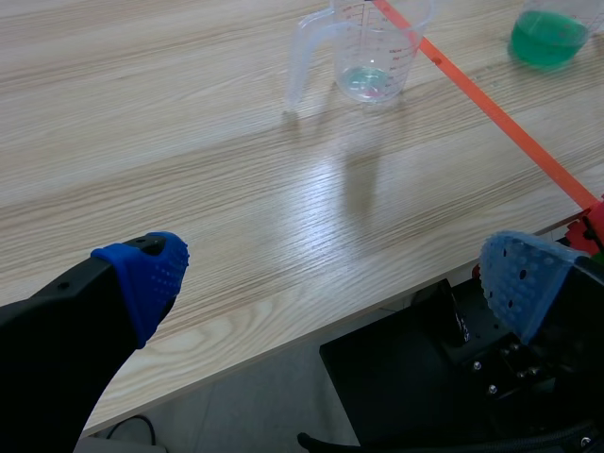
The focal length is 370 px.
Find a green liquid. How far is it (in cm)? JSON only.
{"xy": [545, 38], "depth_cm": 39.9}
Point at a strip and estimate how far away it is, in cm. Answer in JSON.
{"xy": [535, 151], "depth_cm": 35.4}
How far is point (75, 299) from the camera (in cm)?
7.4
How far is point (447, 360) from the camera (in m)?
0.465
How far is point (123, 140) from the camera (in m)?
0.353
